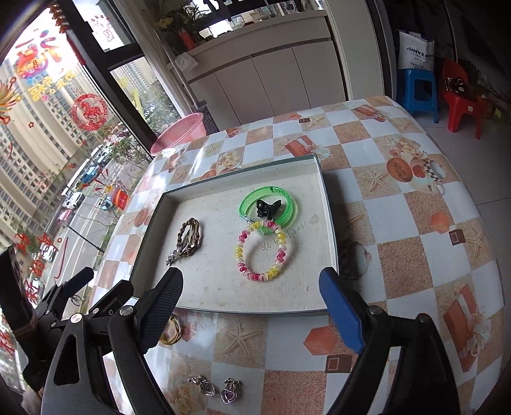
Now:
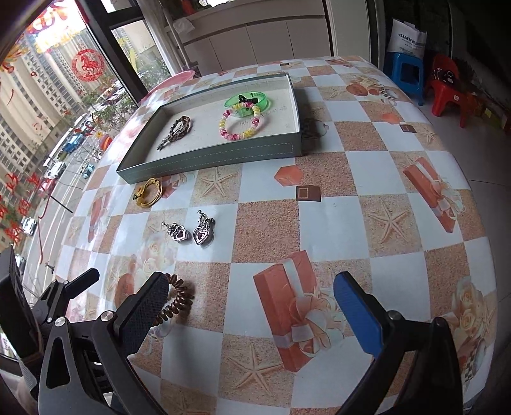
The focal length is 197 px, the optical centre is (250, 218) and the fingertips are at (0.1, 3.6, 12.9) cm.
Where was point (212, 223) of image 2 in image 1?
[239, 387]
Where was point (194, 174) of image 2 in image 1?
[213, 320]
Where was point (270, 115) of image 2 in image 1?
[297, 235]
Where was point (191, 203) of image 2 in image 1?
[215, 357]
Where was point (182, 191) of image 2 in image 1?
[203, 339]
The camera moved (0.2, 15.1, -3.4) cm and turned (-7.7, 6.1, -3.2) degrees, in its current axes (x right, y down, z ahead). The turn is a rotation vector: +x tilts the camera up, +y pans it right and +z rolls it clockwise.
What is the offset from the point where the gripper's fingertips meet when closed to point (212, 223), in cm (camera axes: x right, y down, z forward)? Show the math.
Match in image 1: (239, 387)
Lens distortion: too large to triangulate
Depth ≈ 20.9 cm
Right of the camera = (x - centre x) × depth / focal length = (212 - 250) × 20.9 / 197 = -4.0 cm
Down from the camera = (y - centre y) × depth / focal length = (223 - 218) × 20.9 / 197 = 0.5 cm
From the fingertips = (right, down, depth) - fingertips = (-4.0, 0.5, 20.9) - (0.1, 3.6, 12.9) = (-4.1, -3.1, 8.0) cm
Between the fingers? no
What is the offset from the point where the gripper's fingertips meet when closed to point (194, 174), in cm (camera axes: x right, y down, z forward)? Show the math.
Match in image 1: (213, 320)
Lens distortion: too large to triangulate
Depth ≈ 25.6 cm
Right of the camera ≈ -7.7 cm
Down from the camera ≈ -5.9 cm
From the fingertips = (right, down, depth) - fingertips = (-7.7, -5.9, 25.6) - (0.1, 3.6, 12.9) = (-7.8, -9.5, 12.7) cm
Between the fingers? no
